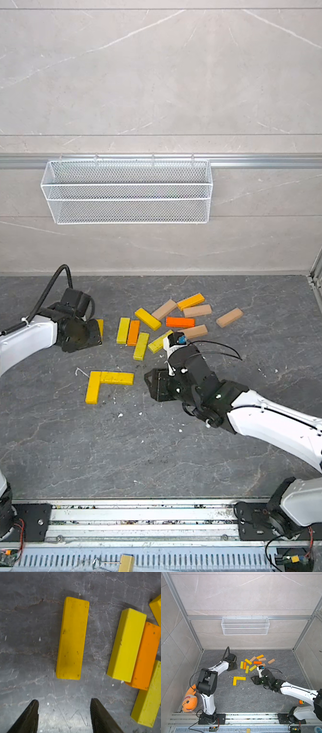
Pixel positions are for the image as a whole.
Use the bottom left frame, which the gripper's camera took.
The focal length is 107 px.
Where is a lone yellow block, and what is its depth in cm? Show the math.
Position in the image: (71, 638)
Edges: (60, 637), (84, 640)
Apparent span = sqrt((84 - 60)**2 + (640 - 637)**2) = 24 px
Real span ~ 3.0 cm
Depth = focal length * real span / apparent span = 107 * 3.0 / 24 = 13.4 cm
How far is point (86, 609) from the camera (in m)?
0.128
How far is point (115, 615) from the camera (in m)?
0.152
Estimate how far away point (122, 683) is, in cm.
16.0
